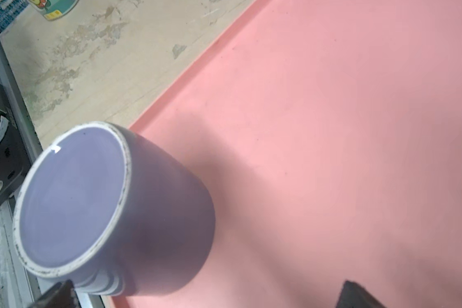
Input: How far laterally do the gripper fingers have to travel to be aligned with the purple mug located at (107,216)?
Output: Left 0.044 m.
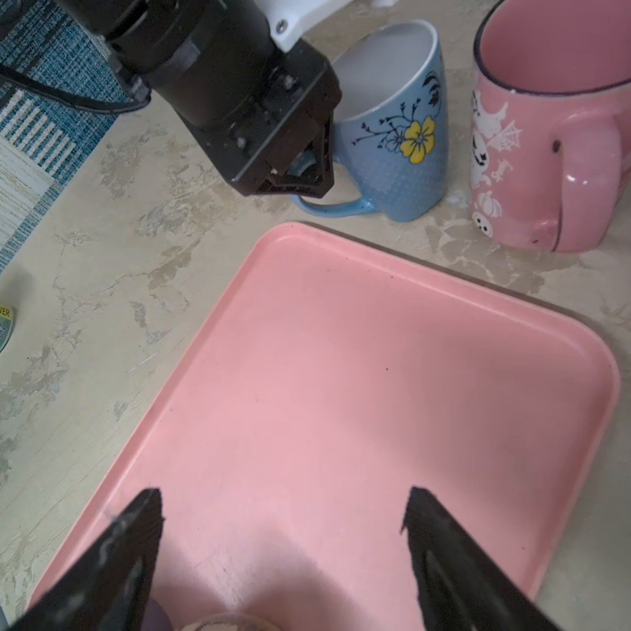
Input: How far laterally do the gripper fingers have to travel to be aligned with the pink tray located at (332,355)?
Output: Right 0.039 m.
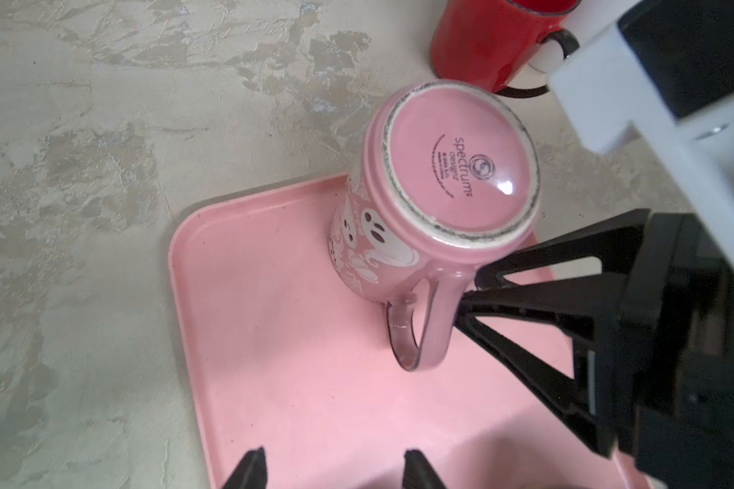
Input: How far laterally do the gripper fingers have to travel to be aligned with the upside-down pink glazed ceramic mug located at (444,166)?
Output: Right 0.049 m.
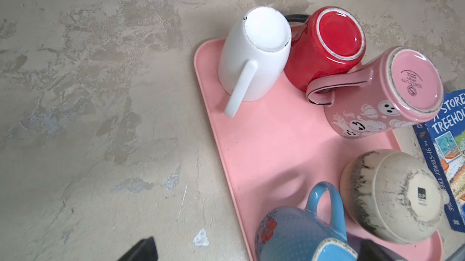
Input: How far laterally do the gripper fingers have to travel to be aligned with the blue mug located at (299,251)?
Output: Right 0.038 m.
